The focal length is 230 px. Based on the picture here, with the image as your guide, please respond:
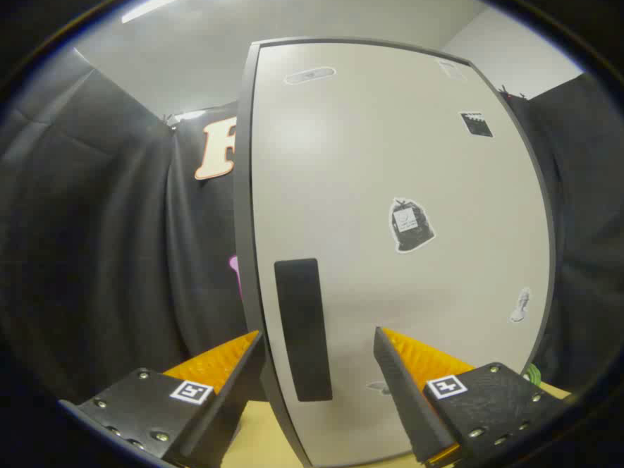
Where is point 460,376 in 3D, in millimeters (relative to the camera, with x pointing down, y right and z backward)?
(69, 63, -65)

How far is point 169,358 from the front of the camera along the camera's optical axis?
59.9 cm

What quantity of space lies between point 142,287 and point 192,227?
0.32 metres

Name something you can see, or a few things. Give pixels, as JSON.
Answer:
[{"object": "small dark square sticker", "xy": [476, 125]}, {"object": "dark handle", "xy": [302, 329]}, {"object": "pale cabinet door", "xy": [400, 261]}]

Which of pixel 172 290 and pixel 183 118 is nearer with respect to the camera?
pixel 172 290

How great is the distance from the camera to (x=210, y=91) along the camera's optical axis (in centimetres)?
91.6

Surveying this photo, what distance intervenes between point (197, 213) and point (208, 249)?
17.0 centimetres

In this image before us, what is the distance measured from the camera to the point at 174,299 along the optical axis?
0.72 m

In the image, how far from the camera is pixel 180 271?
739 millimetres

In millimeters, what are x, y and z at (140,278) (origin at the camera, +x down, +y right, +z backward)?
(166, -592, -622)

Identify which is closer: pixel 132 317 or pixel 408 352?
pixel 408 352

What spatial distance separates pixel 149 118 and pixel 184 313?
3.058 feet

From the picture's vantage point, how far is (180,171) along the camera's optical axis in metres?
0.82

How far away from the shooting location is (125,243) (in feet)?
1.94

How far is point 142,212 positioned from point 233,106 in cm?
70.3

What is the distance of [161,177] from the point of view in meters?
0.78

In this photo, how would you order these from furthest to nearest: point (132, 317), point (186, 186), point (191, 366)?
point (186, 186)
point (132, 317)
point (191, 366)

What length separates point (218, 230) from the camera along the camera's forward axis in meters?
0.80
